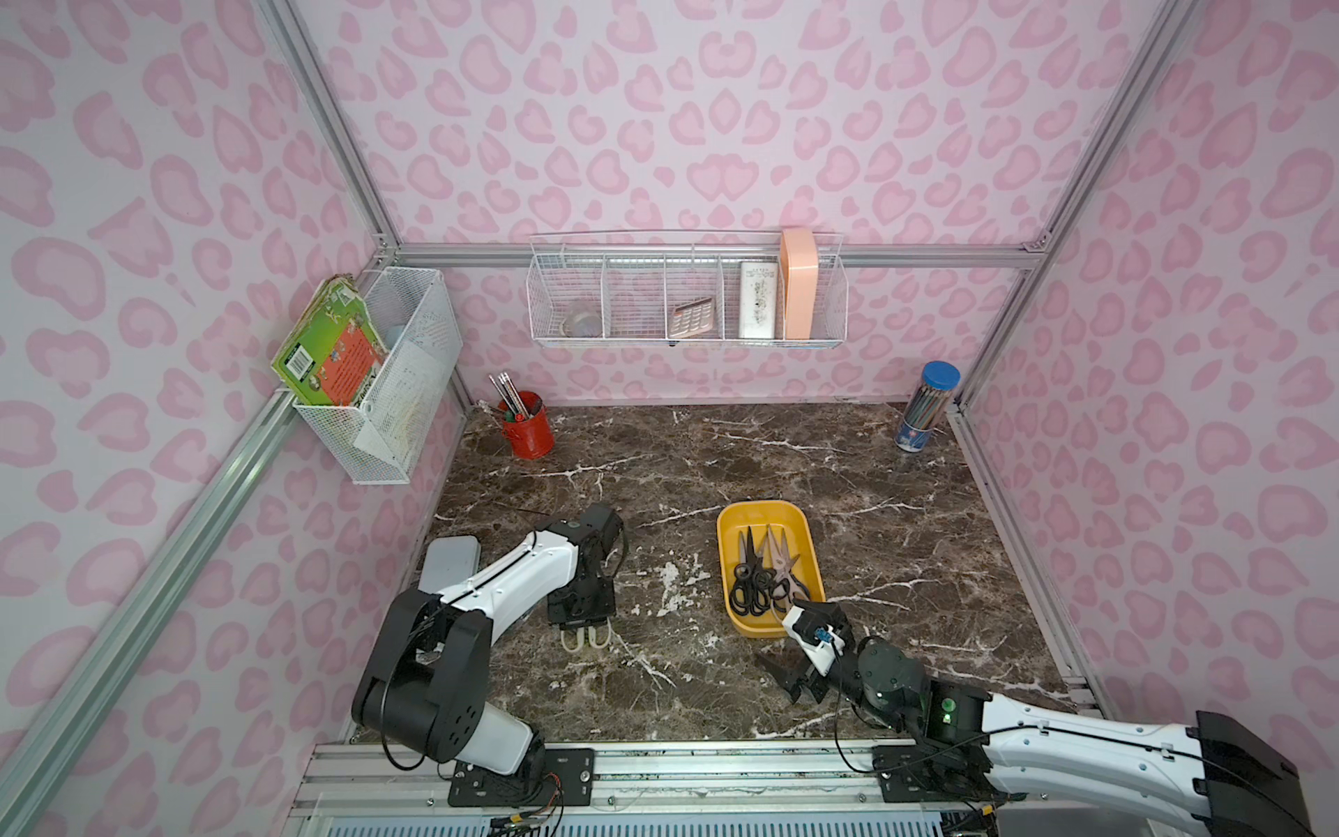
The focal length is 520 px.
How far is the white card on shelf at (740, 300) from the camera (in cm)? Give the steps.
True size ≈ 13.6 cm
Opposite edges: (740, 339), (741, 261)
Size in the image = √((741 - 740)² + (339 - 261)²) = 78 px
Depth = focal length × true size / size in the image = 520 × 13.6 / 78 = 90.7 cm
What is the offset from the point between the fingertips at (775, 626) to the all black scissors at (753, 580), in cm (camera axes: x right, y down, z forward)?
-1.6, -3.3, 13.9
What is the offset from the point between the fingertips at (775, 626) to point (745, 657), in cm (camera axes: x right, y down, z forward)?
-3.6, 8.0, 8.6
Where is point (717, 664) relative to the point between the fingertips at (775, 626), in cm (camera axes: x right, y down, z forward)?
-8.3, 8.8, 7.7
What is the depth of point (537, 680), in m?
0.84
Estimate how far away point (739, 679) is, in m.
0.84
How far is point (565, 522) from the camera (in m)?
0.68
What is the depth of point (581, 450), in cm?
115.5
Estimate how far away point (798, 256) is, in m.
0.83
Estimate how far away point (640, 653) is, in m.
0.87
